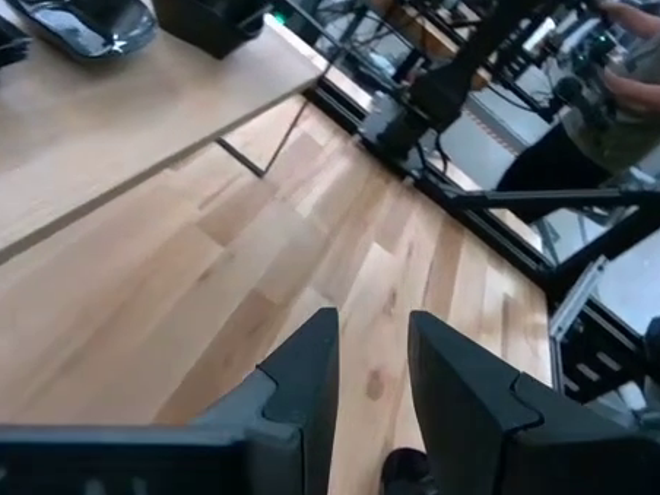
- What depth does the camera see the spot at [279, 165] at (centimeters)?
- 61.7 centimeters
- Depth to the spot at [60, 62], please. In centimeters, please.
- 28.3 centimeters
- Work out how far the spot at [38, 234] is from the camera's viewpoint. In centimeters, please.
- 21.5 centimeters
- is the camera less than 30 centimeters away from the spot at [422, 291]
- Nope
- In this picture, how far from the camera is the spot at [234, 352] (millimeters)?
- 405 millimeters
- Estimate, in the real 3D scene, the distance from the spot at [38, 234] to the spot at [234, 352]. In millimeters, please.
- 219 millimeters
